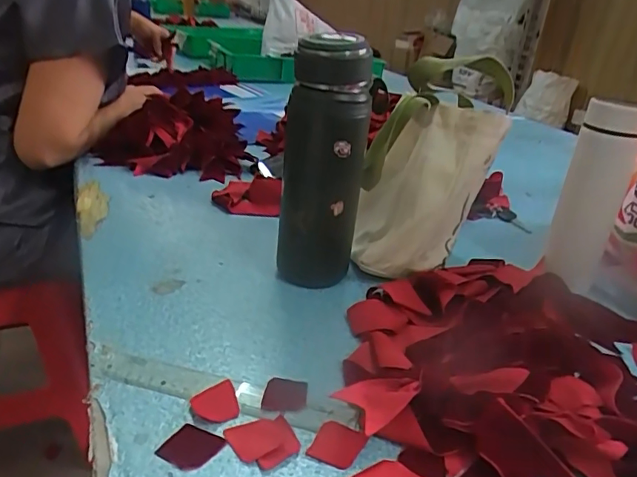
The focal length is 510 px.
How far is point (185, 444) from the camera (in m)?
0.350
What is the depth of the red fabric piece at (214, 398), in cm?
38.9
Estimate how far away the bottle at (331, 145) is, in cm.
52.9
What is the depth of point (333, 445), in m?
0.363
